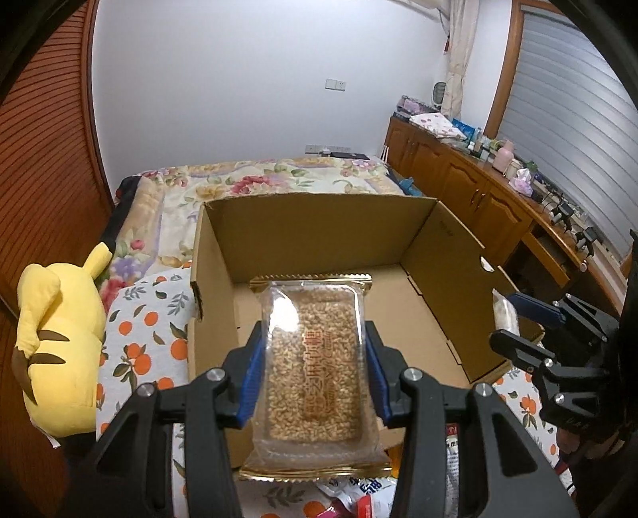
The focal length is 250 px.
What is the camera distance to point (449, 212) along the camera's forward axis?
0.959 ft

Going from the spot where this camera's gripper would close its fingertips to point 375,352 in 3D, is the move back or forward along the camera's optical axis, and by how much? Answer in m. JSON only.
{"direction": "back", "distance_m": 0.038}

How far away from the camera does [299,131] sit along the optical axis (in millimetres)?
1831

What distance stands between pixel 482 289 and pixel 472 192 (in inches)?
55.33

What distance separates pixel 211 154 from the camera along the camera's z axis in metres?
1.72

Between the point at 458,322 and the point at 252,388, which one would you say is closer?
the point at 252,388

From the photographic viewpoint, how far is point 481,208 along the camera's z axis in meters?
1.25

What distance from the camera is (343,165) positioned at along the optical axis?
1.33 metres

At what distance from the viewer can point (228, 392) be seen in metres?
0.07

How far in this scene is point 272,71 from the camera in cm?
137.7

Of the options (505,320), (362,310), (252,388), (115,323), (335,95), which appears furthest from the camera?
(335,95)

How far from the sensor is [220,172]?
43.47 inches

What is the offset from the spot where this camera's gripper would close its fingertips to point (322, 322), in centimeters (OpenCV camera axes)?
(0.3, -0.8, -2.1)

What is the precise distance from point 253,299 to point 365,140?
219.4 centimetres

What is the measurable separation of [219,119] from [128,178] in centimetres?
102.7

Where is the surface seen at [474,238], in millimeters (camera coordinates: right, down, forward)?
(196, -32, 258)

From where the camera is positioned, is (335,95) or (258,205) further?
(335,95)

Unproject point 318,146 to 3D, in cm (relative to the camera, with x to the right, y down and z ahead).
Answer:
(2.1, -104.1, 199.2)

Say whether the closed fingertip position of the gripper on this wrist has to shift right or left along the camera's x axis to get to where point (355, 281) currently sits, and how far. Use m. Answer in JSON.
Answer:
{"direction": "right", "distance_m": 0.021}

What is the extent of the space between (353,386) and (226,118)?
1.99m

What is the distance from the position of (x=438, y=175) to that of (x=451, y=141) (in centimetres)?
28.9

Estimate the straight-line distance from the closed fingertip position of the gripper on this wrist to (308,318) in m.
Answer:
0.02

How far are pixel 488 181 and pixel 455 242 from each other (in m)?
1.31

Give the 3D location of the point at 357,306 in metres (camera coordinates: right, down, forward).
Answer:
(0.020, 0.020, 0.116)

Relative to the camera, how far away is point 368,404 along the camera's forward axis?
90 mm

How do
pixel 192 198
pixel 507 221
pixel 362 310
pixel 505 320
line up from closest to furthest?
pixel 362 310 → pixel 505 320 → pixel 192 198 → pixel 507 221

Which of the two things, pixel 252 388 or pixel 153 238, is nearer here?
pixel 252 388
